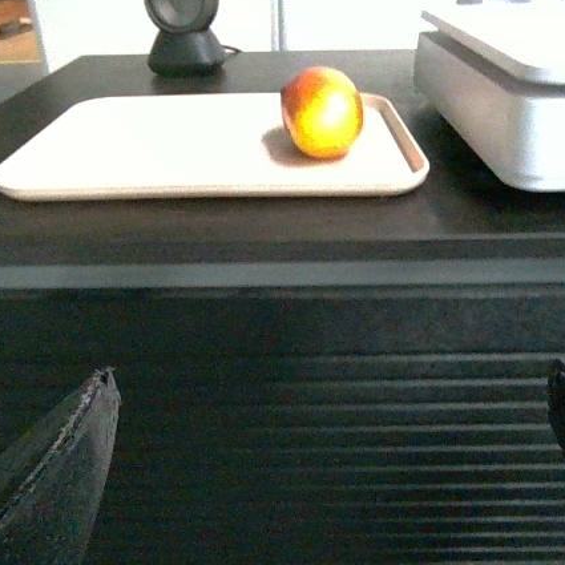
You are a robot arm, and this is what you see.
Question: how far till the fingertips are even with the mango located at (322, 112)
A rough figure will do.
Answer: 31 cm

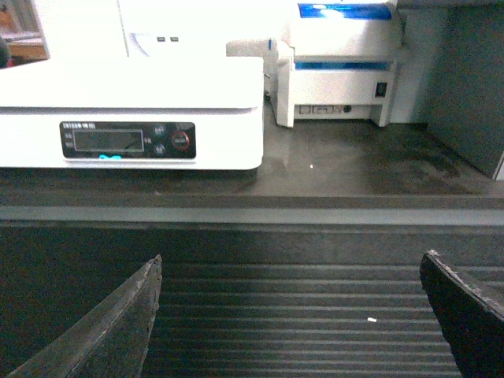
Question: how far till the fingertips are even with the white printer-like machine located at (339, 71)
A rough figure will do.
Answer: 39 cm

